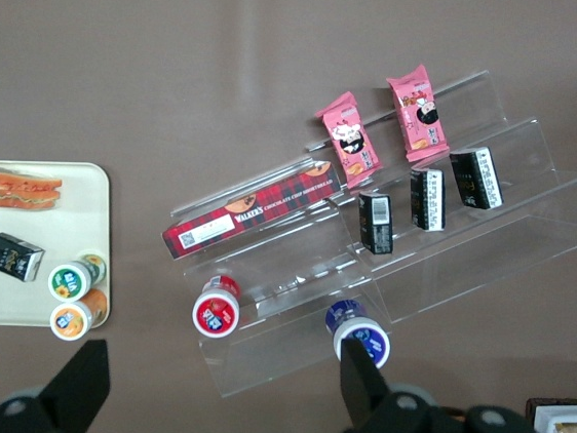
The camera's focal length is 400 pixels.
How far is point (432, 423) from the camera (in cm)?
9.1
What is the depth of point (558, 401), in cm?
64.2
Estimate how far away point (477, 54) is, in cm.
59.7
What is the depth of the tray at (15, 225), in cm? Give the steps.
True size ≈ 26.8 cm
Edges: (15, 161), (15, 324)
Size in pixels = 324 − 161 = 163 px
Depth = focal length × true size ÷ size in pixels = 400 × 26.8 ÷ 163 = 65.8 cm
